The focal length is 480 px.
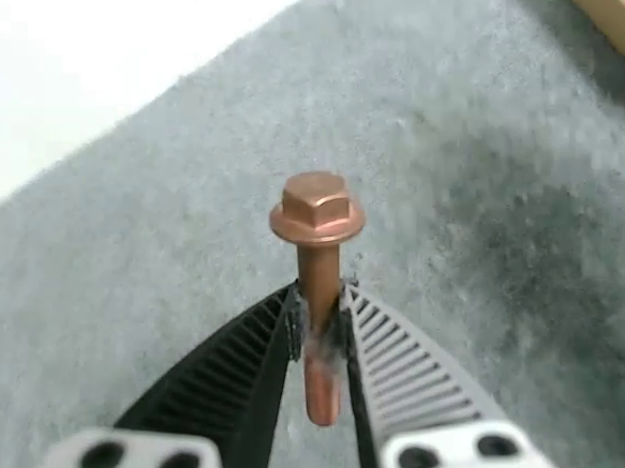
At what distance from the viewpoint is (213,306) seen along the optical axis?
33.4cm

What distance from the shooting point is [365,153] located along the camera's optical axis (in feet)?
1.117

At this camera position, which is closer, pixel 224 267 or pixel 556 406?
pixel 556 406

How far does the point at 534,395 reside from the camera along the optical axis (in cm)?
25.0

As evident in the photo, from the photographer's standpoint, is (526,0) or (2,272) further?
(2,272)

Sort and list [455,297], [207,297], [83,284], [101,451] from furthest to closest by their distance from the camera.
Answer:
1. [83,284]
2. [207,297]
3. [455,297]
4. [101,451]

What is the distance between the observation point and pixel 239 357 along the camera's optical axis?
0.103 metres

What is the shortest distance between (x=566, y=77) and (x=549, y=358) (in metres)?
0.180

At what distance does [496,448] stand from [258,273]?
26.6 cm

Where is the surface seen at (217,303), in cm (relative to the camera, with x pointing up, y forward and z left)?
(-4.8, 33.5, 6.6)

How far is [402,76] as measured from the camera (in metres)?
0.355

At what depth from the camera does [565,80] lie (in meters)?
0.310

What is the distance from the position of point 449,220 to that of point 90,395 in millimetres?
272

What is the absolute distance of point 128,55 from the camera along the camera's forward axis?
43.2 cm

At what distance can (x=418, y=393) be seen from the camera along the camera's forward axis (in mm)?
88

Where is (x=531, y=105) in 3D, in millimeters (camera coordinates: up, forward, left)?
(83, 311, -142)

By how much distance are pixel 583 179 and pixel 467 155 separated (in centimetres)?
6.8

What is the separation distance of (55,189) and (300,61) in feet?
0.805

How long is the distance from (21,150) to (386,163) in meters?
0.349

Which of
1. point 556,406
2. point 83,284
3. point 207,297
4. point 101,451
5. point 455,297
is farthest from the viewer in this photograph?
point 83,284

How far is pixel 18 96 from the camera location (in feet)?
1.372

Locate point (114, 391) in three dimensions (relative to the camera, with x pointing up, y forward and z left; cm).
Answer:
(-10.8, 33.6, 13.6)

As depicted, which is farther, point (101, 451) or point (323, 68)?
point (323, 68)
